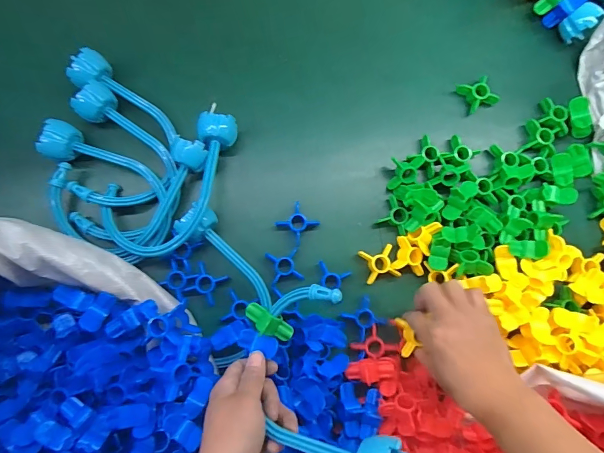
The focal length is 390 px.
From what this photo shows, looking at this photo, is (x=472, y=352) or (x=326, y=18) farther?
(x=326, y=18)

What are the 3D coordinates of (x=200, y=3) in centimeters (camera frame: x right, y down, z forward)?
(-13.4, -29.2, 50.4)

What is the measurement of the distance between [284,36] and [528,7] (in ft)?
1.12

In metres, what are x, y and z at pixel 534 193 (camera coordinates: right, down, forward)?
(0.296, -0.042, 0.496)

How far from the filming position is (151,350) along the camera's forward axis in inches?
16.92

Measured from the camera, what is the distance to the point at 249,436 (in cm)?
32.4

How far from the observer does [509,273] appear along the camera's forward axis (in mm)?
466

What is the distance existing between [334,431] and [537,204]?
14.43 inches

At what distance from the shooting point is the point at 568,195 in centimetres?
47.7

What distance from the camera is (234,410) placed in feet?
1.08

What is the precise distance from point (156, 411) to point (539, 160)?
54.1 cm

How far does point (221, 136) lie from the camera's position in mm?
459

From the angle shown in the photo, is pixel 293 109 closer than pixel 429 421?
No

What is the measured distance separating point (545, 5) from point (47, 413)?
29.78 inches

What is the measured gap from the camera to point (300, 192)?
0.52 m

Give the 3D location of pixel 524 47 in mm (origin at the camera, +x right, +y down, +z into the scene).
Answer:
(306, -247, 535)

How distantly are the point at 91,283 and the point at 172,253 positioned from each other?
0.305 ft

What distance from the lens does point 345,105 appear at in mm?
524

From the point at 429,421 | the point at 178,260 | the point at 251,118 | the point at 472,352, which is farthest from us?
the point at 251,118

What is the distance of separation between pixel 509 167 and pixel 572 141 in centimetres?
11.1

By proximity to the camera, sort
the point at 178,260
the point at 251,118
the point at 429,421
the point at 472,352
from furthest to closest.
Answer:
the point at 251,118 → the point at 178,260 → the point at 429,421 → the point at 472,352

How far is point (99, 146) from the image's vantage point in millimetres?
481

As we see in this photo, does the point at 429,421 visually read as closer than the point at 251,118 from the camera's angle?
Yes
